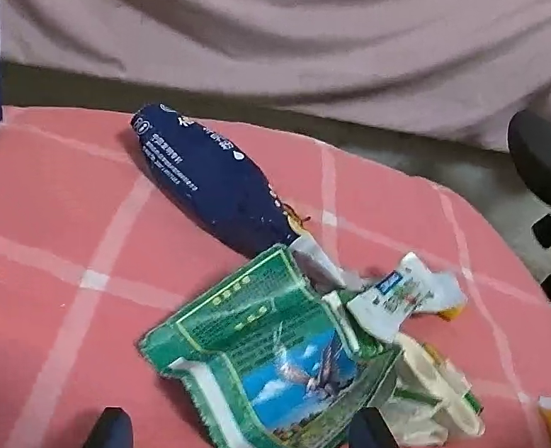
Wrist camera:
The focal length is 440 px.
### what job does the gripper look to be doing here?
It looks like it's clearing up or sorting empty wrappers left on a checked cloth.

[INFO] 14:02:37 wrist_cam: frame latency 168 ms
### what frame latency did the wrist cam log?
The wrist cam logged a frame latency of 168 ms.

### Say the depth of the dark blue wrapper located at (214, 176). Answer in cm.
Approximately 22 centimetres

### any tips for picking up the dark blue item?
Pinch it gently across its middle, since it looks like soft packaging that could crush or slip.

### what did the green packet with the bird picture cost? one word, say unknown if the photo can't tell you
Unknown

